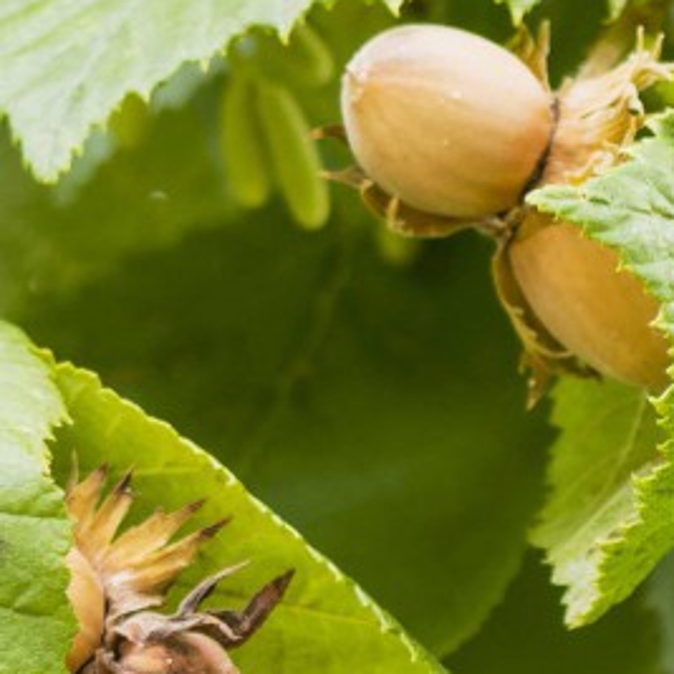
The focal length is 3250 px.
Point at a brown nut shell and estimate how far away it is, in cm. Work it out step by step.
Pixel: (445, 119)
Opposite edges: (349, 64), (533, 172)
Span in the image = sqrt((533 - 349)^2 + (172 - 64)^2) = 213 px
Real span: about 1.9 cm
Distance from the camera = focal length * real span / span in the image = 3250 * 1.9 / 213 = 29.0 cm
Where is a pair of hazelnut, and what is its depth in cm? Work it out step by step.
Pixel: (485, 170)
Opposite edges: (392, 29), (665, 384)
Span in the image = sqrt((665 - 392)^2 + (384 - 29)^2) = 448 px
Real span: about 3.9 cm
Distance from the camera = focal length * real span / span in the image = 3250 * 3.9 / 448 = 28.3 cm
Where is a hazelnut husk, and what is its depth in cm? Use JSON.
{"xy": [147, 667], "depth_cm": 26.1}
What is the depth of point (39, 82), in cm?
30.2
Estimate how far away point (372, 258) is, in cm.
37.5
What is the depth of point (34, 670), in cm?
25.9
